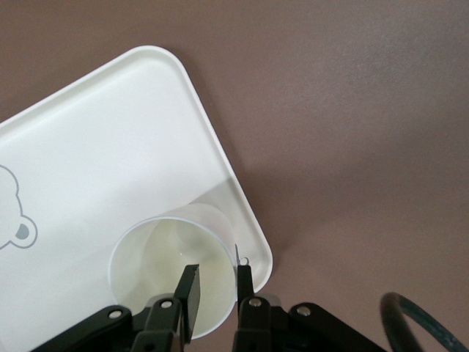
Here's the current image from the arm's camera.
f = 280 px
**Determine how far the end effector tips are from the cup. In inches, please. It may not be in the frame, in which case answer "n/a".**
2.8 in, roughly.

